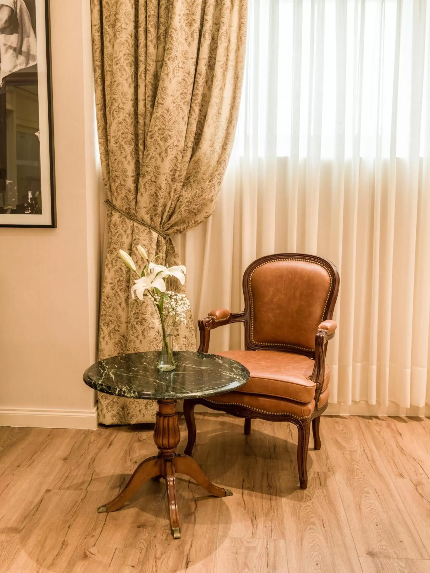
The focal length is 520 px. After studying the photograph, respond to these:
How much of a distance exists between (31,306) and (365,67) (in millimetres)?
2380

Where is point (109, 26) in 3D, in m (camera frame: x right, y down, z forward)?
(-0.58, -1.44, 2.90)

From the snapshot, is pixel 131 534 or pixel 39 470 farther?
pixel 39 470

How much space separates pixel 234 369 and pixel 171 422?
0.35 m

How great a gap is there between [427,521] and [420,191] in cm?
185

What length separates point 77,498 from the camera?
2.29m

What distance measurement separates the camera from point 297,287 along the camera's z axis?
114 inches

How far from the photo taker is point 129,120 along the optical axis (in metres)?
2.94

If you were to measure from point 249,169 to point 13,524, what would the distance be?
2.19m

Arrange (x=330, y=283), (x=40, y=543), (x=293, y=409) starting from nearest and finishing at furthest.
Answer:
(x=40, y=543), (x=293, y=409), (x=330, y=283)

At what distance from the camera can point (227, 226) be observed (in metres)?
3.16

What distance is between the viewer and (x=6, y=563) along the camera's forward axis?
1.86 m

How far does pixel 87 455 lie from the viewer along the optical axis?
271 cm

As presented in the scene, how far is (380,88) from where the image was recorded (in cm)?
305

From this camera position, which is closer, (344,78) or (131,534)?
(131,534)

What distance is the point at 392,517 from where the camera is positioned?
2174 mm

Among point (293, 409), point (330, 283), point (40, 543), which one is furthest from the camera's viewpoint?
point (330, 283)

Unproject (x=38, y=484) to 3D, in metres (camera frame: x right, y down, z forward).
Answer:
(-0.81, 0.91, 2.41)

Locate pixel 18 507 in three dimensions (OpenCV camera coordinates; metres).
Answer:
(-0.83, 0.93, 2.21)

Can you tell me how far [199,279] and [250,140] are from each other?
0.89m

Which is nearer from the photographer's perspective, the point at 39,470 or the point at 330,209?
the point at 39,470

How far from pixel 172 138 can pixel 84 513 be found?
1.93 m

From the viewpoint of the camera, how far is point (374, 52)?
303 centimetres
